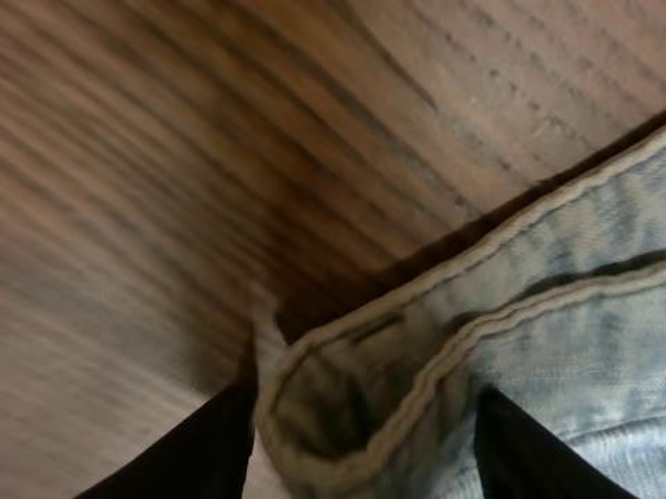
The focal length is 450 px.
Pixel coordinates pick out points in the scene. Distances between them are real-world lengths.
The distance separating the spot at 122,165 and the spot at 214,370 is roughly 4.4cm.
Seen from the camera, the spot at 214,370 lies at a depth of 9.6cm.
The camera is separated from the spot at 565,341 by 8.6cm.
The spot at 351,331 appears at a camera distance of 8.9cm.
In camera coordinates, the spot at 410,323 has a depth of 8.9cm.
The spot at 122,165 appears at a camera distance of 8.1cm.
